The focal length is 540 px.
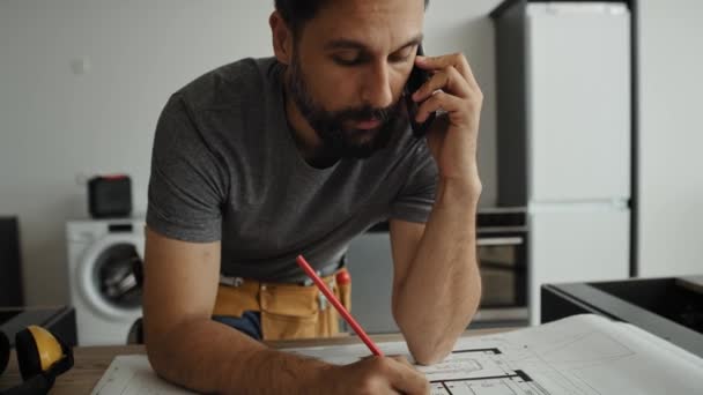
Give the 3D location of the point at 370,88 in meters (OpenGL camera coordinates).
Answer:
(0.03, 0.16, -0.77)

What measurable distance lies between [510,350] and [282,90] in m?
0.56

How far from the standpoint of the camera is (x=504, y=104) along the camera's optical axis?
3.34m

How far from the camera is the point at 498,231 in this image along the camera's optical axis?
2.88m

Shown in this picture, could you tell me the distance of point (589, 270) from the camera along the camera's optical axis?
294 centimetres

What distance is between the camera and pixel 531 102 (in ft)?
9.44

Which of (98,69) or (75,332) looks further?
(98,69)

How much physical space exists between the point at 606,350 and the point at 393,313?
1.13 ft

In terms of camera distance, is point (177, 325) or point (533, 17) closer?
point (177, 325)

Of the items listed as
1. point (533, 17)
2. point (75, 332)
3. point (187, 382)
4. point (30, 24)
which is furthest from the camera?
point (30, 24)

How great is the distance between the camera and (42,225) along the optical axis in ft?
11.1

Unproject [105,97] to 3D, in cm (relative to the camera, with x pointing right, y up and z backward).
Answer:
(-156, 63, -341)

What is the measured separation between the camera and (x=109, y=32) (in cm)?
337

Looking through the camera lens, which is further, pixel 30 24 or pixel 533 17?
pixel 30 24

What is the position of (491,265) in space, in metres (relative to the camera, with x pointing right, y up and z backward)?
(0.76, -0.36, -2.89)

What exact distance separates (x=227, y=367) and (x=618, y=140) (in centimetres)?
279

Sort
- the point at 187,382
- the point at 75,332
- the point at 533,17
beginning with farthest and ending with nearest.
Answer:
the point at 533,17 → the point at 75,332 → the point at 187,382

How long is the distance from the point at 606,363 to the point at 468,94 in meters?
0.43

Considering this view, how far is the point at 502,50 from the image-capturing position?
3.36 meters

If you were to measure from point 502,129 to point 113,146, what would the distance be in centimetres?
247

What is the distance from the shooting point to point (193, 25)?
341 cm

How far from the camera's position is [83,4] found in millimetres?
3336

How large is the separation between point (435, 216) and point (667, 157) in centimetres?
334
